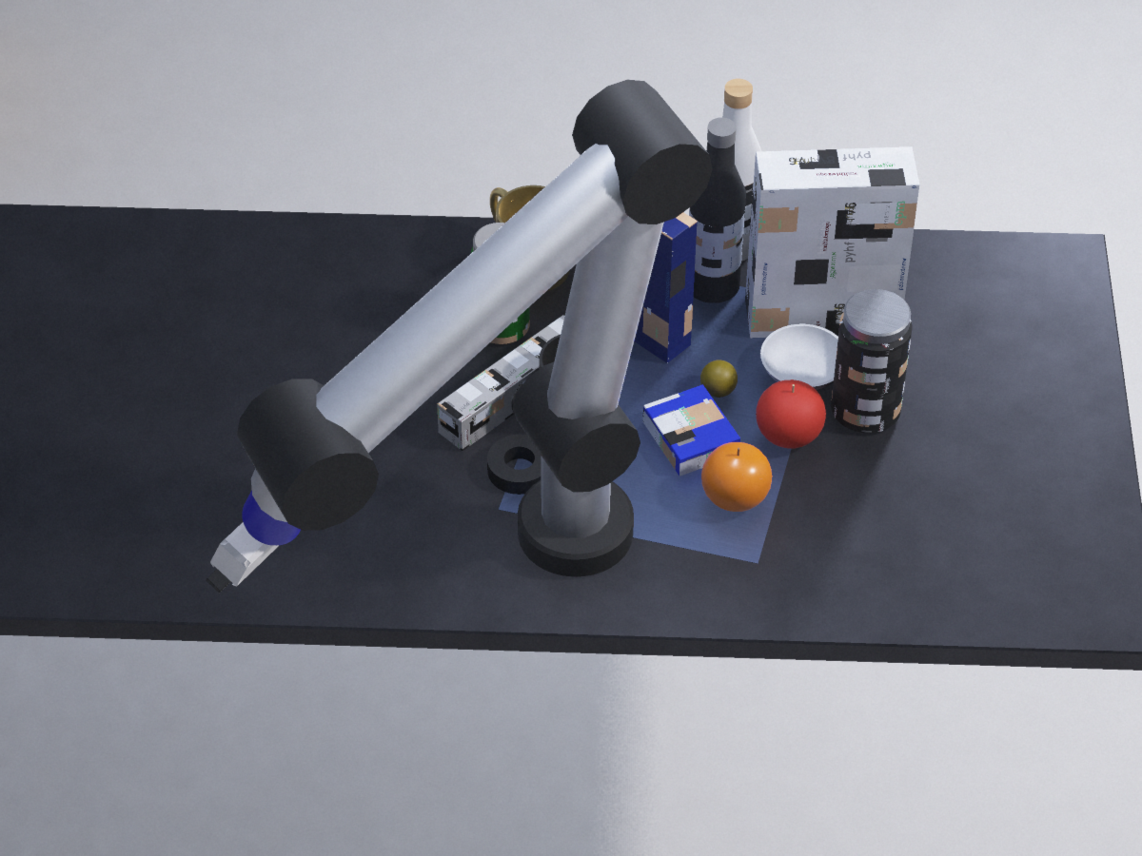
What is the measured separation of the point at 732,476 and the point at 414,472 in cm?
33.6

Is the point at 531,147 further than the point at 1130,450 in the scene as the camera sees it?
Yes

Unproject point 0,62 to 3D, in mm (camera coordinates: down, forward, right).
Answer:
(-609, 4554, -950)

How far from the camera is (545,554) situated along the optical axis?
273.4 cm

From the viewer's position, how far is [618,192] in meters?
2.404

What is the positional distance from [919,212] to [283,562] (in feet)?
5.996

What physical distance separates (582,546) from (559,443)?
0.515 feet

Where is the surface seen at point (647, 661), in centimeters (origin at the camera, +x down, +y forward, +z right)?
(31.7, 371.2, 10.4)

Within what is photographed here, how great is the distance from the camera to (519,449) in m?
2.849

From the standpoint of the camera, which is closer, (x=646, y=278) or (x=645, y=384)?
(x=646, y=278)

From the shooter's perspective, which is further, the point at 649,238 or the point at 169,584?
the point at 169,584

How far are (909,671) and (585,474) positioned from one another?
1181 mm

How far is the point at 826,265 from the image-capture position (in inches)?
114.33

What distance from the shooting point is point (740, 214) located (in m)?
2.935

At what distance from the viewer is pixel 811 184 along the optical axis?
2.824 metres

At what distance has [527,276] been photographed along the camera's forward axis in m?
2.378

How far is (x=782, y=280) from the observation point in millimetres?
2916
